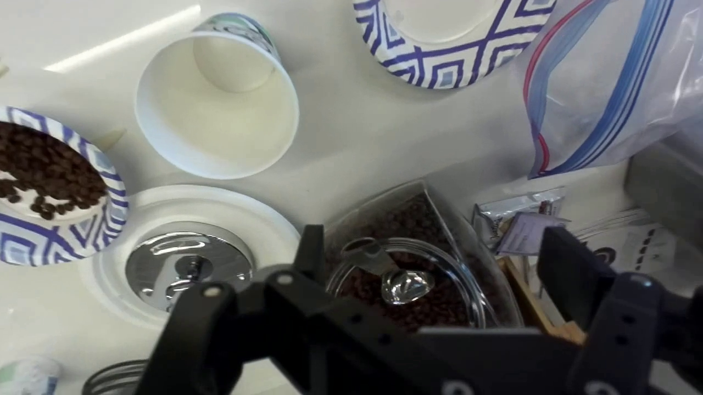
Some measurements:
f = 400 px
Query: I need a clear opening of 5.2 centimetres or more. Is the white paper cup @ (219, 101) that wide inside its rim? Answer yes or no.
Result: Yes.
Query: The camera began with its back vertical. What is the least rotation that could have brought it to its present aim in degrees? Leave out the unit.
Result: 52
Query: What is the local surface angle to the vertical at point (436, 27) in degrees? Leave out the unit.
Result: 83
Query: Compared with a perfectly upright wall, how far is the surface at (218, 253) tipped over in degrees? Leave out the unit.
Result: 85
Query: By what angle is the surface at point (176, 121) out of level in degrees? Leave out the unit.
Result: 79
